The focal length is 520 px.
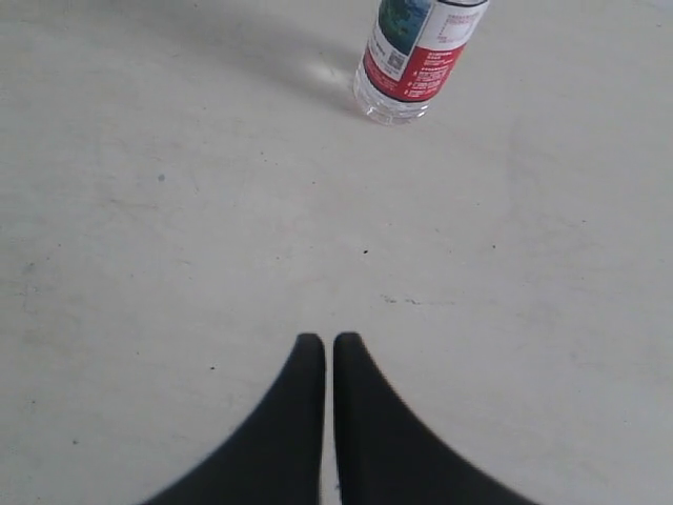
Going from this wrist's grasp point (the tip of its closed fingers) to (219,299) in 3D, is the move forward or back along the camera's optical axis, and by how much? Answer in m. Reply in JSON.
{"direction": "forward", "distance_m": 0.208}

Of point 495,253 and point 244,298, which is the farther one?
point 495,253

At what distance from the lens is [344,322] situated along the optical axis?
0.339 meters

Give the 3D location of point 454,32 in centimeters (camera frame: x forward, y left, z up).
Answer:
(32.2, -7.4, 12.3)

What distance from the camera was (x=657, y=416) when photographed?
0.358 metres

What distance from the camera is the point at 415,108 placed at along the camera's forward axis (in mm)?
391

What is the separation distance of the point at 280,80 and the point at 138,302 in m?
0.202

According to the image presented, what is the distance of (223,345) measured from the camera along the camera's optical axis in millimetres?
317

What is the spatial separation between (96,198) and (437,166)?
0.247m

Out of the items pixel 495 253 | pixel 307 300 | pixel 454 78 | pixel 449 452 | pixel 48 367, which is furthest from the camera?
pixel 454 78

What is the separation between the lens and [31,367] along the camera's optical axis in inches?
11.45

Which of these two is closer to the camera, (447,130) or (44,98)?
(44,98)

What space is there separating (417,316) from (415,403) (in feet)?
0.185

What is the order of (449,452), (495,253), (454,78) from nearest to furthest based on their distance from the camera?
1. (449,452)
2. (495,253)
3. (454,78)

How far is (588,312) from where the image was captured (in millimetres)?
380

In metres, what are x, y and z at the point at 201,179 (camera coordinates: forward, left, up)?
(0.360, 0.092, 0.036)

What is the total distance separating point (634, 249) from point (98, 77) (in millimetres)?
427

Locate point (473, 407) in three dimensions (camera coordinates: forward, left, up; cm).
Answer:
(33.4, -8.9, -11.3)

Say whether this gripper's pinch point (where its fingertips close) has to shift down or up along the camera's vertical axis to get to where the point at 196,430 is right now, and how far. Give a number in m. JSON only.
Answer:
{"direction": "down", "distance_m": 0.081}

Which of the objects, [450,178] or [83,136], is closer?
[83,136]

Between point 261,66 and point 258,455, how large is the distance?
380 mm

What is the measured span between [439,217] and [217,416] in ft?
0.676

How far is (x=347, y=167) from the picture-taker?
0.388 meters

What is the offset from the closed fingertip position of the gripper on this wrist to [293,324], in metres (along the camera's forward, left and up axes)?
(0.211, 0.026, -0.028)

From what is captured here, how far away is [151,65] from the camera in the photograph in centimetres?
39.0

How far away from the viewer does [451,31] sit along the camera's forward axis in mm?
320

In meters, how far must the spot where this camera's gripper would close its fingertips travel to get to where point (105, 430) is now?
0.221
